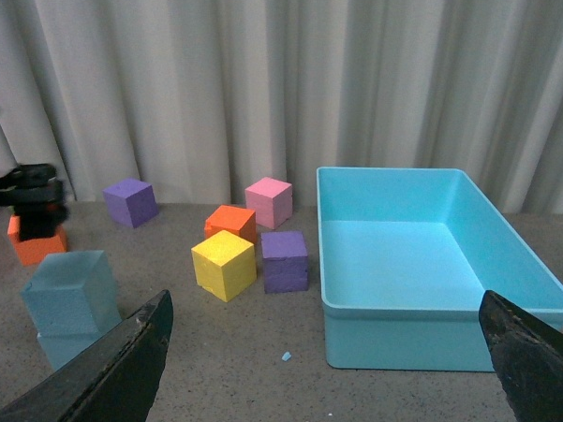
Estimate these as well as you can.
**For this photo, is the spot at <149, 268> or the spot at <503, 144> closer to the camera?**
the spot at <149, 268>

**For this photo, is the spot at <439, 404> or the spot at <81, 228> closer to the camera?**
the spot at <439, 404>

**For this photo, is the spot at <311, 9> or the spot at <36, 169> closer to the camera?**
the spot at <36, 169>

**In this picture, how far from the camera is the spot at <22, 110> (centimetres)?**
63.3 centimeters

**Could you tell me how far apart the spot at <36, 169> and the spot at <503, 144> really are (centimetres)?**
72.7 centimeters

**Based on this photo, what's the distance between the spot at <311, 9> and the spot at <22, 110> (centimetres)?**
50.9 centimeters

